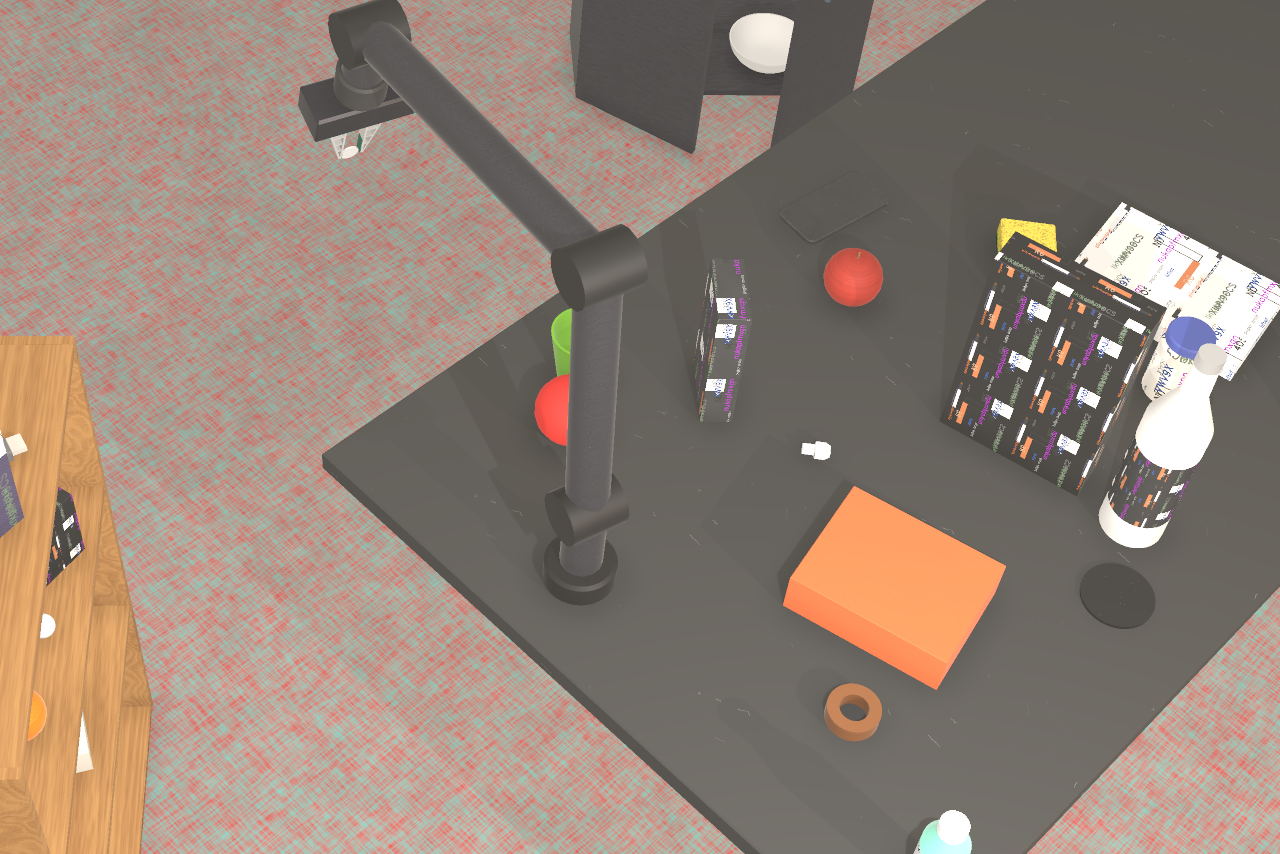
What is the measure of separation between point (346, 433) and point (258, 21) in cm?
110.0

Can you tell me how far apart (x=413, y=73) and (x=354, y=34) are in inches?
3.91

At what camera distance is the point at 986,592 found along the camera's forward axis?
2.119m

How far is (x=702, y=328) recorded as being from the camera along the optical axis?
228.3 centimetres

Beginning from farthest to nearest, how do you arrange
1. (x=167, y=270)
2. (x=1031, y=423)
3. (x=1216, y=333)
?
(x=167, y=270) → (x=1216, y=333) → (x=1031, y=423)

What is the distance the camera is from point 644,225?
148.00 inches

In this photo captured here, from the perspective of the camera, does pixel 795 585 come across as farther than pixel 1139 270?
No

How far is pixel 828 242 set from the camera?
2506 mm

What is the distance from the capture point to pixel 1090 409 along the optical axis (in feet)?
7.144

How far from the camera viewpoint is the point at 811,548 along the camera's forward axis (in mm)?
2135

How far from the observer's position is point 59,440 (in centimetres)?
224.7

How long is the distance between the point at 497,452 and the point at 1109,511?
2.320 ft

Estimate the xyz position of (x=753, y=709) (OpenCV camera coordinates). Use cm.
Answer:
(12.1, 30.0, 206.8)

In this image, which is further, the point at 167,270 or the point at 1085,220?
the point at 167,270

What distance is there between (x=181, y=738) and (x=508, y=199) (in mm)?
1455

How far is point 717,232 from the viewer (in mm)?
2500

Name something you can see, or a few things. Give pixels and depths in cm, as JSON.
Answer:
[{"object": "box", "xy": [894, 586], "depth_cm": 211.3}, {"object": "coaster", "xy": [1117, 596], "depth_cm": 219.5}]

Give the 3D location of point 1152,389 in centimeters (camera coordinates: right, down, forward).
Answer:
(62.4, -4.6, 237.0)
